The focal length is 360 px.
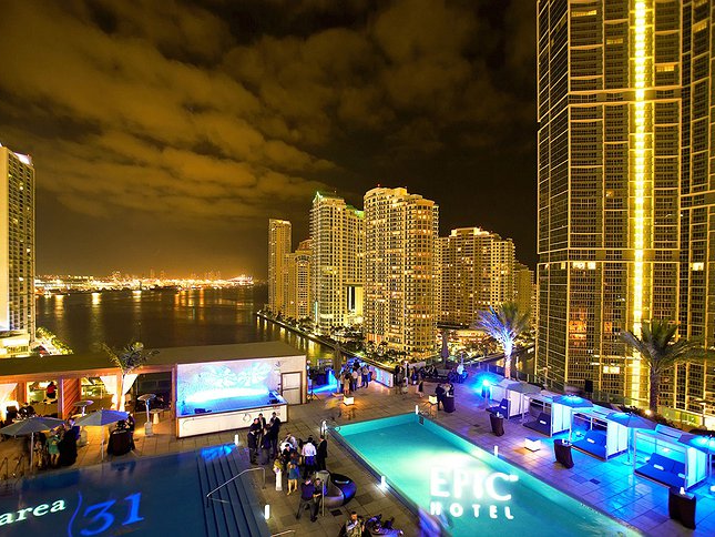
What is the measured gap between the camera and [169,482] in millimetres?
10460

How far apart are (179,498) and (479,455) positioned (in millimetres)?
9194

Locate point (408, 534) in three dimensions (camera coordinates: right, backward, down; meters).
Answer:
(1.11, -7.55, 5.66)

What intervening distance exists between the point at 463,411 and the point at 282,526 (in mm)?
9859

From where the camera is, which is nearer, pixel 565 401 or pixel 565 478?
pixel 565 478

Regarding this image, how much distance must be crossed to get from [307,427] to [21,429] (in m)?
8.36

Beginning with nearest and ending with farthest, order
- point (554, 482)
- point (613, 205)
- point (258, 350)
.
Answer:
point (554, 482)
point (258, 350)
point (613, 205)

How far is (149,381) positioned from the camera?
18.4 m

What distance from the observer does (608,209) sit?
4552 centimetres

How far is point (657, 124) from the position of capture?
42.2 metres

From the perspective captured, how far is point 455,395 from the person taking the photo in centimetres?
1761

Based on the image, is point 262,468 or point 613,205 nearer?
point 262,468

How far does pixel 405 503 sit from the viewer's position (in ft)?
28.1

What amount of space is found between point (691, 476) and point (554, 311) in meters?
47.2

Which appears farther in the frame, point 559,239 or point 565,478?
point 559,239

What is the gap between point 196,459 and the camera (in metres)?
11.6

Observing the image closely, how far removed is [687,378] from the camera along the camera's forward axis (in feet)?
127

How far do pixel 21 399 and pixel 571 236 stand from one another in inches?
2142

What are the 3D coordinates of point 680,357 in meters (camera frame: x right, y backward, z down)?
(14.36, -15.33, 3.97)

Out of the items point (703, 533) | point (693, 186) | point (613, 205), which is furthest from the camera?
point (613, 205)

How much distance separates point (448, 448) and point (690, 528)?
6.74m

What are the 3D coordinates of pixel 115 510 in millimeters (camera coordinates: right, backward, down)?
(-5997, -9105, 6046)

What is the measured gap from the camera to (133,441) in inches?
485
